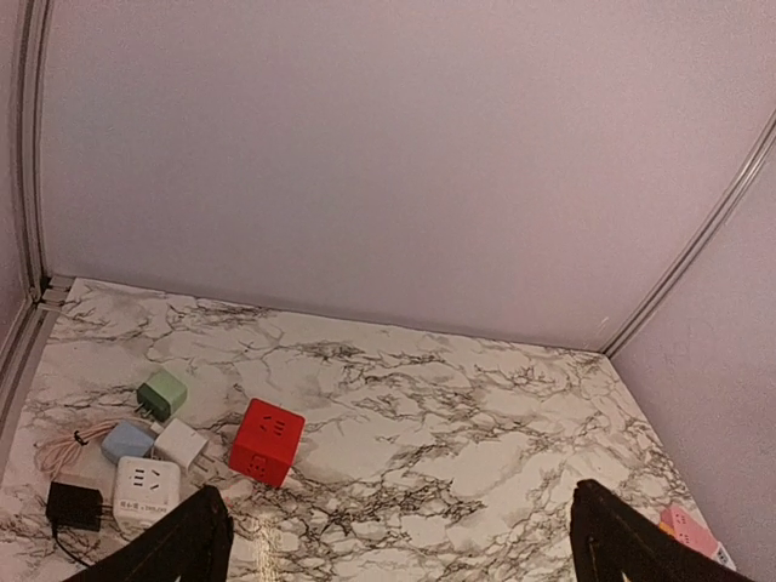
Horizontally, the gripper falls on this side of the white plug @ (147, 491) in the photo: right
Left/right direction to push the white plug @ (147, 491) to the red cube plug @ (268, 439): right.
